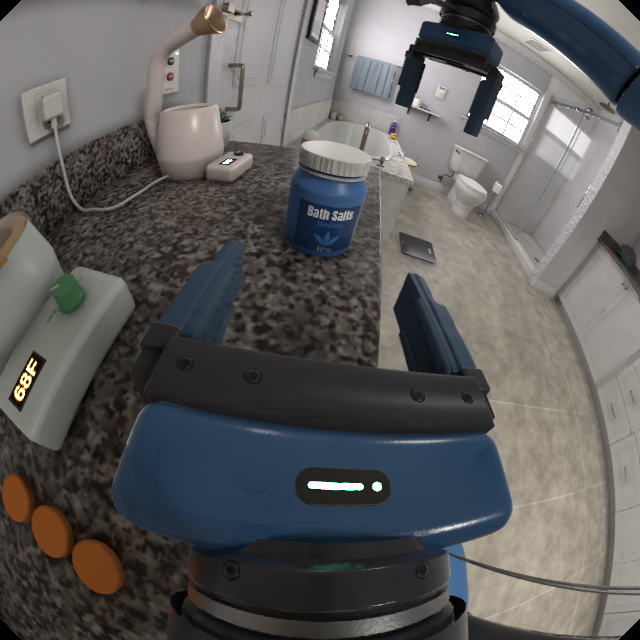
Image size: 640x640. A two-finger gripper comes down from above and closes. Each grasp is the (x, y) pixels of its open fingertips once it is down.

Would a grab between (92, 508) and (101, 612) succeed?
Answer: Yes

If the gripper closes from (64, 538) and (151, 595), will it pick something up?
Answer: No

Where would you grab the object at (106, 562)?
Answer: [[95, 528], [107, 601]]

